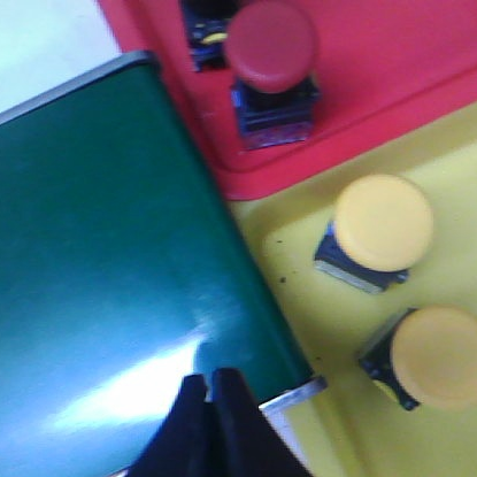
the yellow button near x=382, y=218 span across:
4 cm
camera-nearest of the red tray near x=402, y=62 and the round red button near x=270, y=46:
the round red button
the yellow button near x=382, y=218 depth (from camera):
22 cm
